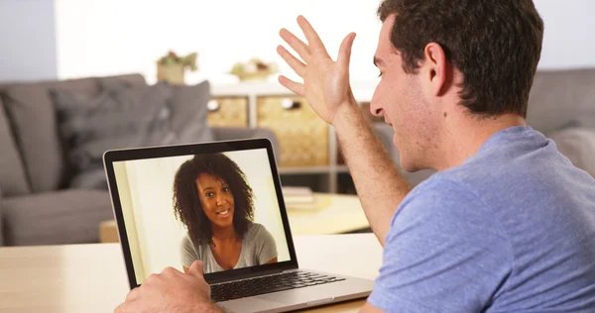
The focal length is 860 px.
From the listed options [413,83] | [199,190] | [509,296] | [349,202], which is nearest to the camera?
[509,296]

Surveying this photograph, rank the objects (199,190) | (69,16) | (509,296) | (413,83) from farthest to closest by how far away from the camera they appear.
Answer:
(69,16)
(199,190)
(413,83)
(509,296)

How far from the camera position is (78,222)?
346 centimetres

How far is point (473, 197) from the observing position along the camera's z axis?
82cm

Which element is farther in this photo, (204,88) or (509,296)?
(204,88)

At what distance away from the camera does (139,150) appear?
4.15ft

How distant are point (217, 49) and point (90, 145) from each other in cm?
159

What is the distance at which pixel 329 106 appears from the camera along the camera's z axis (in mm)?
1258

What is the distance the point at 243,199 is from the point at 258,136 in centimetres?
273

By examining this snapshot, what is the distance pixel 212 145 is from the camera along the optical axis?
130cm

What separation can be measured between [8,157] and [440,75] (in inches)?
120

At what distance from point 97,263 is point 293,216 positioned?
152cm

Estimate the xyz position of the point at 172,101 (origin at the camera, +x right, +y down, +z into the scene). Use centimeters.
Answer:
(-61, -27, 423)

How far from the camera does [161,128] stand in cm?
410

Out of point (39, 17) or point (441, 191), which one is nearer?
point (441, 191)

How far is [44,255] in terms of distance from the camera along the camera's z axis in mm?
1502

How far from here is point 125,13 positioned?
16.7 feet

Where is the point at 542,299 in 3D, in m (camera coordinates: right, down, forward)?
(0.24, 0.14, 0.83)

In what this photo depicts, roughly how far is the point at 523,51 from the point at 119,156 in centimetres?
58

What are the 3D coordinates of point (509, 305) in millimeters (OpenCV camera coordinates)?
(203, 143, 830)

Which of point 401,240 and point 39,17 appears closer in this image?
point 401,240

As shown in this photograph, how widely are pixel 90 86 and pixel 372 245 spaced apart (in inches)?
115

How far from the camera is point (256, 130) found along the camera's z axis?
4.09 m
